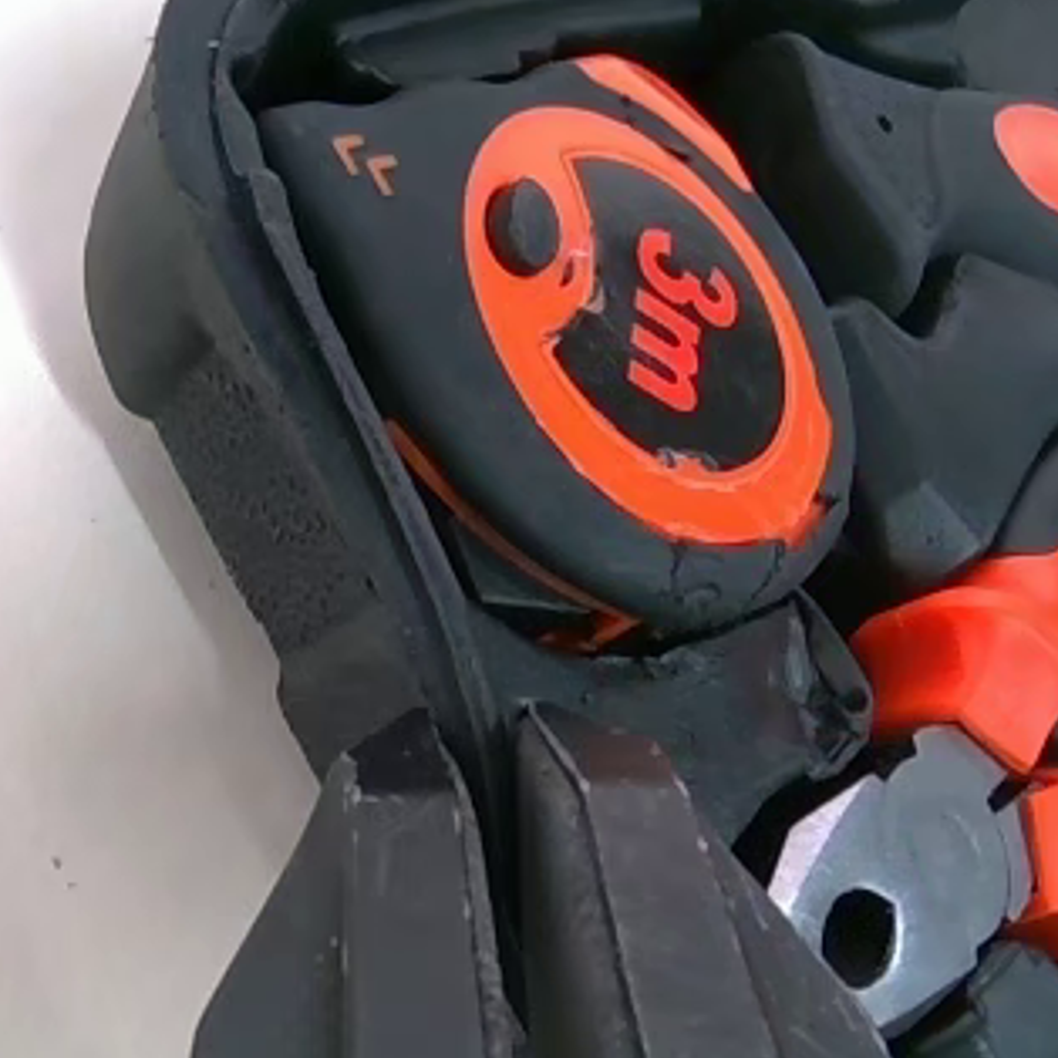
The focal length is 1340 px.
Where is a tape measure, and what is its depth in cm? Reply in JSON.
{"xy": [587, 328], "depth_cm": 11.5}
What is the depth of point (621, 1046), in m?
0.07
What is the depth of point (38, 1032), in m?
0.11
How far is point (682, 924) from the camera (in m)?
0.07
